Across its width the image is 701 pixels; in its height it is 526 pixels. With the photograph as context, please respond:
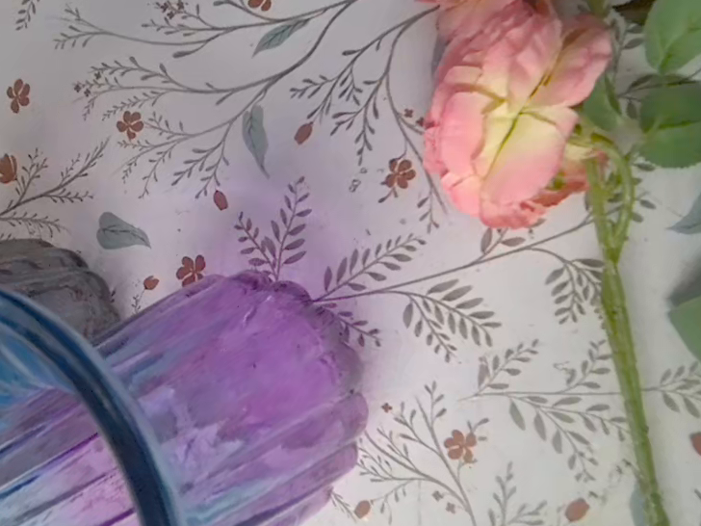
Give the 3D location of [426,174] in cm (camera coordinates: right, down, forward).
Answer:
(3.0, -3.7, 30.6)

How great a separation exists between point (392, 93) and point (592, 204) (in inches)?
3.62

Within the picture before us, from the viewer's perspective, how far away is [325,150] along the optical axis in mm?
311

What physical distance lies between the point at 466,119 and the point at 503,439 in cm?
12.8

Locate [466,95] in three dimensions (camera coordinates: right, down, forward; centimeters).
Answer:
(3.9, -5.7, 25.4)

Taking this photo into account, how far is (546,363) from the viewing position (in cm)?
29.9

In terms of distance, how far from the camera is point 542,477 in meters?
0.30

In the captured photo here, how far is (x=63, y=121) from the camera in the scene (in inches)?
12.93

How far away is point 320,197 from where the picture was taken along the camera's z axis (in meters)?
0.31

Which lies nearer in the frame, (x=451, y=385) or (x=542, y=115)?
(x=542, y=115)

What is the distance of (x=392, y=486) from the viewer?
0.30 meters

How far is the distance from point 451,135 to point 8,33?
253mm

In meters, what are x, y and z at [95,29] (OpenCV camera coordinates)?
(-0.136, -0.119, 0.327)

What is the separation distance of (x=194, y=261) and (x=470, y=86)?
14.7 cm

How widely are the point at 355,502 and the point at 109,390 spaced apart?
231 millimetres

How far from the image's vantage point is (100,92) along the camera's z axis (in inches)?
12.85

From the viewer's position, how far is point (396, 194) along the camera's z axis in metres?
0.31

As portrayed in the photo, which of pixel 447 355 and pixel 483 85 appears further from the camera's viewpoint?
pixel 447 355

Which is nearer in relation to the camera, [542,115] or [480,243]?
[542,115]

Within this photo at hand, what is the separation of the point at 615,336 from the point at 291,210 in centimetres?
14.1

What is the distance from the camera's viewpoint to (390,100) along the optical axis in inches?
12.16
